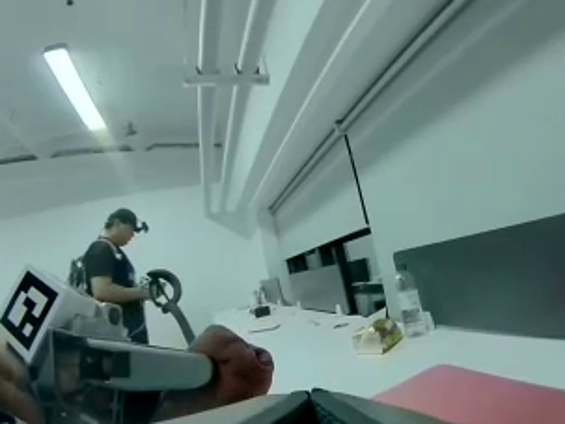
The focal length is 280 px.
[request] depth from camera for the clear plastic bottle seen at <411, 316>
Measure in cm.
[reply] ~77.9 centimetres.
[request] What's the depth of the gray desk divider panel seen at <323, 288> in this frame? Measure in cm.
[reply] ~149.2 centimetres.
